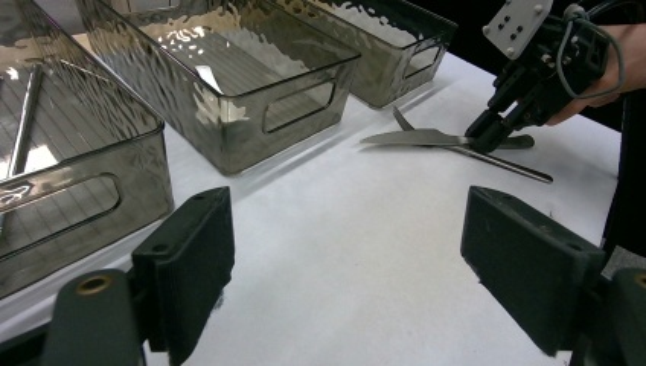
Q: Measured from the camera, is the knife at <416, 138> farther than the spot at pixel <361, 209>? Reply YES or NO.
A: YES
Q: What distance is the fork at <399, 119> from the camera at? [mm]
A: It's about 370 millimeters away.
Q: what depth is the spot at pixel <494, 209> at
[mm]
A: Close to 86 millimeters.
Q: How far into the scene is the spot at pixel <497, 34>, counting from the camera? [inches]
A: The depth is 11.7 inches.
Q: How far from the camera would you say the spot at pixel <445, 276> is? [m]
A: I'd estimate 0.247 meters.
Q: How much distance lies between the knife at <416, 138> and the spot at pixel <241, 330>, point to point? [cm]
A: That's roughly 25.2 centimeters.
